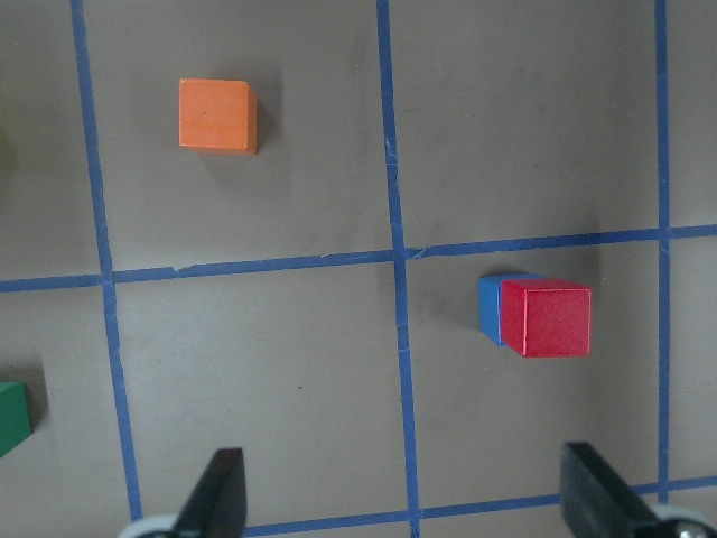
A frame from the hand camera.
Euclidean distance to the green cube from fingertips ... 40.0cm.
